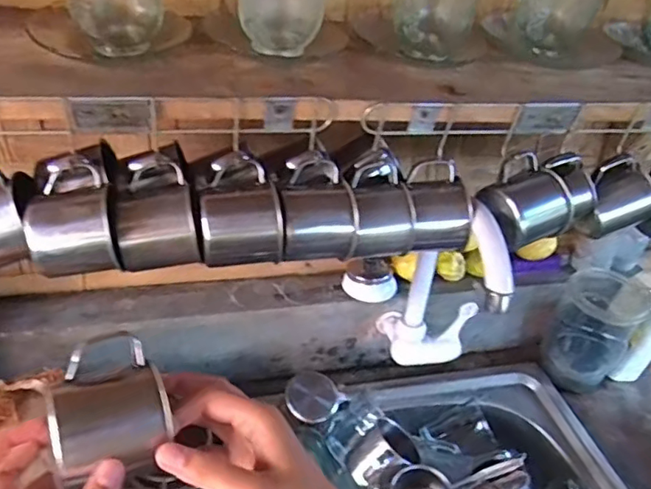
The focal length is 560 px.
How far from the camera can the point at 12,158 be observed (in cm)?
62.1

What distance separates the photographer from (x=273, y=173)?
1.642 ft

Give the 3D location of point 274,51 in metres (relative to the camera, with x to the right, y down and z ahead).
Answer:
(-0.048, -0.183, 0.528)

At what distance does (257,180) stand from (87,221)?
140mm

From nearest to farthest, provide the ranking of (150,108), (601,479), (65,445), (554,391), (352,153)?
(65,445), (150,108), (352,153), (601,479), (554,391)

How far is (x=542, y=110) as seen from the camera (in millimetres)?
534

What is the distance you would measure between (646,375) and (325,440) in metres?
0.480

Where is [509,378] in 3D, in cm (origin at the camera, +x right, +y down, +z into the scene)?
(26.3, 19.3, 82.1)

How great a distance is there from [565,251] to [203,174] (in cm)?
60.0

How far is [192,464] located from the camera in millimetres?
294

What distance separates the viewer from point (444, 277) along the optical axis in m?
0.786

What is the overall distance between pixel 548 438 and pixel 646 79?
451mm

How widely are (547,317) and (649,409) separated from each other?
185mm

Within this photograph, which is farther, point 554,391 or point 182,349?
point 554,391

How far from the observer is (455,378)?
2.714ft

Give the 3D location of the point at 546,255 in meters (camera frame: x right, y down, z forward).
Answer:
(0.321, 0.016, 0.837)

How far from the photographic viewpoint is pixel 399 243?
501mm

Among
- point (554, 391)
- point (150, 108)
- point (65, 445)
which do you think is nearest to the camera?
point (65, 445)

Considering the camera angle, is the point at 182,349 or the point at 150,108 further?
the point at 182,349

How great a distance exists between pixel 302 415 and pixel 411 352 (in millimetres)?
160

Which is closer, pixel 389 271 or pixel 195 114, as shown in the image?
pixel 195 114

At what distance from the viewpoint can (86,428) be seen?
293 millimetres

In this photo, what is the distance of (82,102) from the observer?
1.370ft
